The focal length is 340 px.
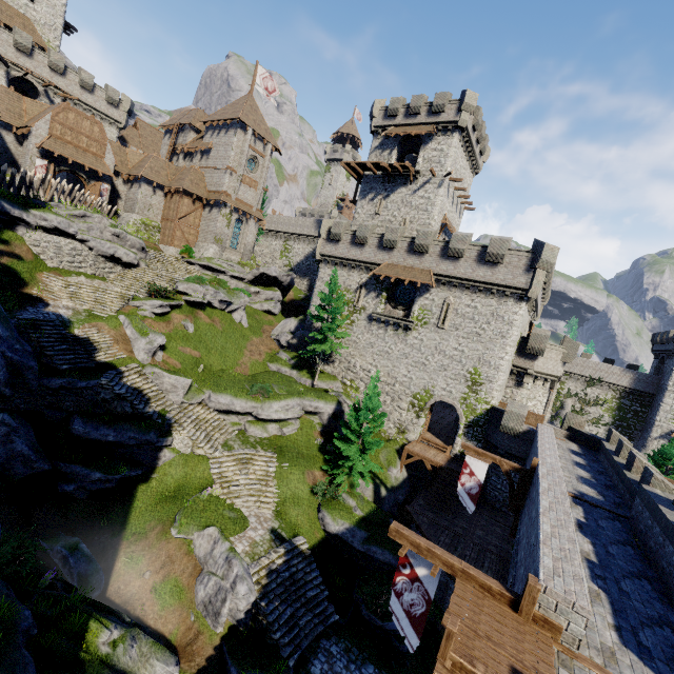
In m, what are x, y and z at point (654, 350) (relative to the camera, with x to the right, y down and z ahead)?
(48.93, 2.03, 51.94)

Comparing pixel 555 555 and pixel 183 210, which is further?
pixel 183 210

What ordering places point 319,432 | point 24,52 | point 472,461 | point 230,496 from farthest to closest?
point 24,52 > point 319,432 > point 230,496 > point 472,461

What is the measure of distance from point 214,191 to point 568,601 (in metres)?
44.1

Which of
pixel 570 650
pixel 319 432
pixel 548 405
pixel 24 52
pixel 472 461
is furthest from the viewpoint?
pixel 24 52

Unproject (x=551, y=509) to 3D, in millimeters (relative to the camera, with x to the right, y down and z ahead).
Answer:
(7040, 5656, 11070)

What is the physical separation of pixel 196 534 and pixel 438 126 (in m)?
40.2

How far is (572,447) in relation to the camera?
2428cm

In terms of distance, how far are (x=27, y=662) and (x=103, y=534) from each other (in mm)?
8282

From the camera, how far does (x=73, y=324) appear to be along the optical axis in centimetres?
2138

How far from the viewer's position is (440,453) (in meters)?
27.6

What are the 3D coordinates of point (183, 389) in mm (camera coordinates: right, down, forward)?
(-10515, 3577, 23125)

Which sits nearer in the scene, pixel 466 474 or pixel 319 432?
pixel 466 474

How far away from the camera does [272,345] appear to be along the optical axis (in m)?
35.7

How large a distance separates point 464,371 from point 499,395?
3.21 metres

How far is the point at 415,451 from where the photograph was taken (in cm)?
2661

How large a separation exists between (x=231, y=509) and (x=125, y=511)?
17.4 feet

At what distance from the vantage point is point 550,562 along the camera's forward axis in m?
8.16

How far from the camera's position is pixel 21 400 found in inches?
685

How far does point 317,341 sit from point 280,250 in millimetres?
29675

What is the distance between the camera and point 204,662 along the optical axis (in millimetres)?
13461

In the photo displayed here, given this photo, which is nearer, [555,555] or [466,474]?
[555,555]

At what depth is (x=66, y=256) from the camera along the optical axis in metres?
25.9
